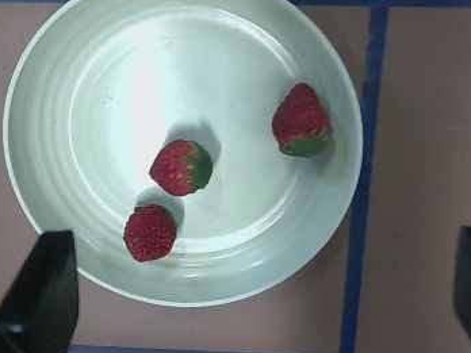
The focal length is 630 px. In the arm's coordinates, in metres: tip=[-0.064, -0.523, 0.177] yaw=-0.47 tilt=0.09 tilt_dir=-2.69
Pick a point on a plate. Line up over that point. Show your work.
Plate: at (161, 56)
Spot straight below the gripper: (267, 67)
Error right in the image ≈ -0.058 m
Error up in the image ≈ 0.006 m
Image right, in the arm's axes = (cos(yaw), sin(yaw)) = (cos(-0.47), sin(-0.47)) = (0.892, -0.453)
Image up, in the arm's axes = (-sin(yaw), cos(yaw)) = (0.453, 0.892)
Move = error right × image right + error up × image up = -0.058 × (0.892, -0.453) + 0.006 × (0.453, 0.892) = (-0.049, 0.032) m
Goal = tip + move = (-0.064, -0.523) + (-0.049, 0.032) = (-0.113, -0.491) m
Distance to move = √((-0.049)² + 0.032²) = 0.059 m
Lined up already (within 0.02 m)? 0.059 ≥ 0.02, so no
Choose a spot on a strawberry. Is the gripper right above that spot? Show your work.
Strawberry: at (299, 123)
Spot straight below the gripper: (267, 67)
Error right in the image ≈ 0.016 m
Error up in the image ≈ -0.024 m
Image right, in the arm's axes = (cos(yaw), sin(yaw)) = (cos(-0.47), sin(-0.47)) = (0.892, -0.453)
Image up, in the arm's axes = (-sin(yaw), cos(yaw)) = (0.453, 0.892)
Move = error right × image right + error up × image up = 0.016 × (0.892, -0.453) + (-0.024) × (0.453, 0.892) = (0.003, -0.029) m
Goal = tip + move = (-0.064, -0.523) + (0.003, -0.029) = (-0.061, -0.552) m
Distance to move = √(0.003² + (-0.029)²) = 0.029 m
Lined up (within 0.02 m)? 0.029 ≥ 0.02, so no
